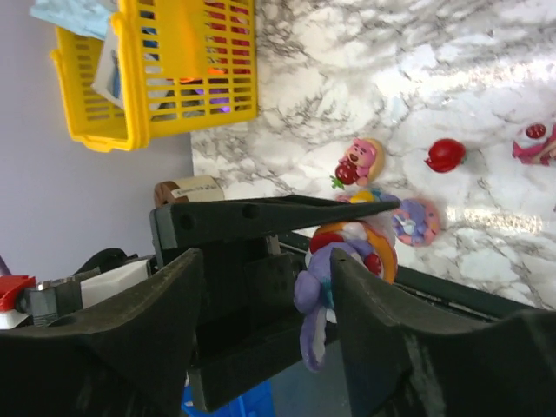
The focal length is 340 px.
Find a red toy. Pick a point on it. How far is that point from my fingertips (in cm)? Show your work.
Where the fingertips would meet: pixel (266, 255), depth: about 14.9 cm
Red toy: pixel (446, 154), depth: about 34.5 cm
Ahead = object depth - fingertip depth = 34.5 - 14.9 = 19.6 cm
Right of the fingertips: about 17.5 cm
Down from the fingertips: about -7.7 cm
Distance = sqrt(ahead^2 + right^2 + down^2) = sqrt(19.6^2 + 17.5^2 + (-7.7)^2) = 27.4 cm
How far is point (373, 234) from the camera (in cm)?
17.6
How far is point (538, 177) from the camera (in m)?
0.332
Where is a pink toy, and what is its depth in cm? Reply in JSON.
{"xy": [415, 221], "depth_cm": 38.9}
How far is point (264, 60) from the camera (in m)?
0.571
